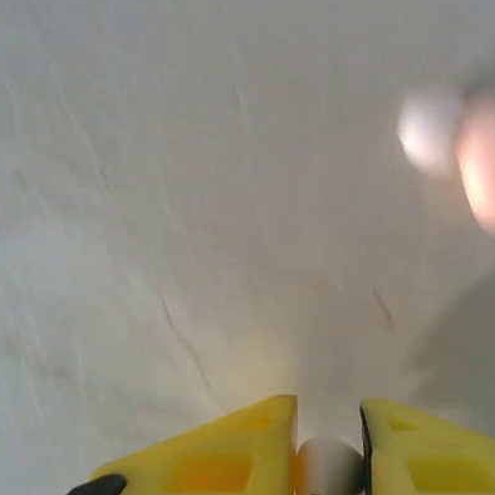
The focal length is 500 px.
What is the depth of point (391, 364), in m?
0.10
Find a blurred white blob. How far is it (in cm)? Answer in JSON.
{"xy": [429, 130], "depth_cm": 8.2}
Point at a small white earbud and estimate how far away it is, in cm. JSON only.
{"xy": [328, 478], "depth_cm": 8.0}
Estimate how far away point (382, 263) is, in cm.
9.3
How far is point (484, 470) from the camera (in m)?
0.07
